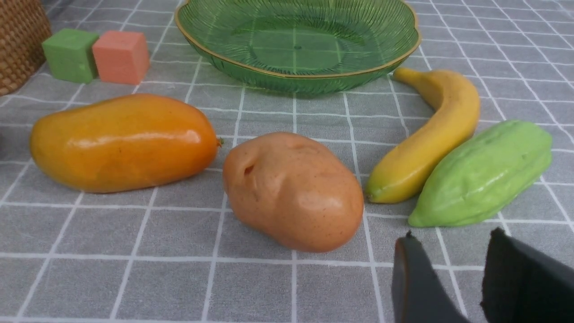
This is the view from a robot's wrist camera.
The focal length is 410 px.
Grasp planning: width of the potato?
8.9 centimeters
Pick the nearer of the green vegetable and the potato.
the potato
